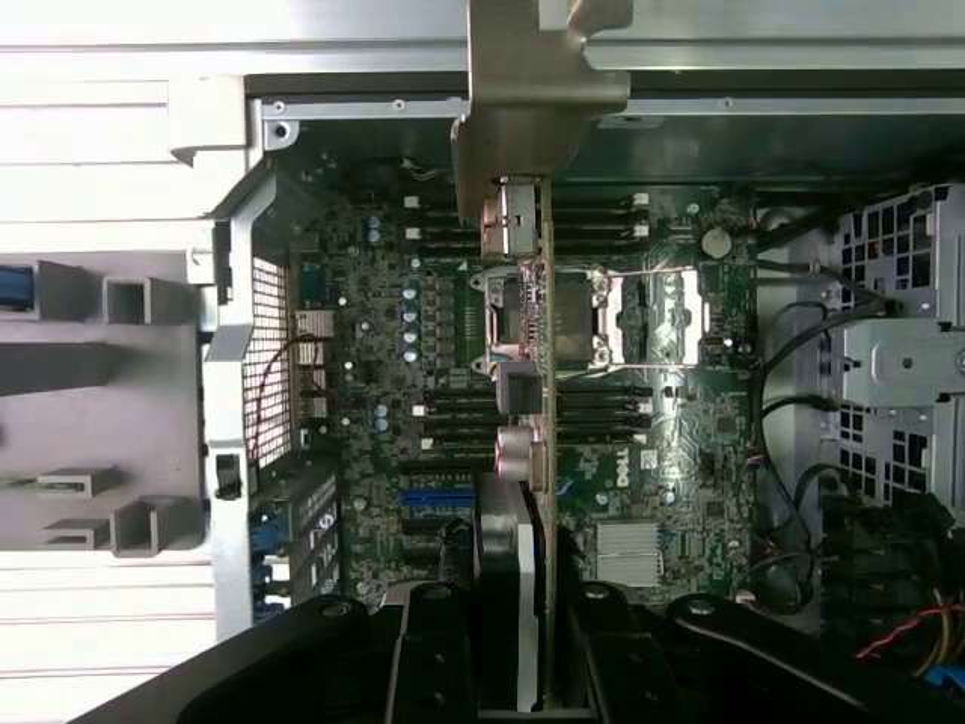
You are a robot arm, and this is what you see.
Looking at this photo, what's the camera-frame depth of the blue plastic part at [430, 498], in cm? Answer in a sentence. The depth is 40.1 cm.
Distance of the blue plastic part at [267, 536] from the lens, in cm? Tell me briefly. Somewhere near 28.8 cm.
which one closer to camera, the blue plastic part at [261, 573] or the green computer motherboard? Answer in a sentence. That would be the blue plastic part.
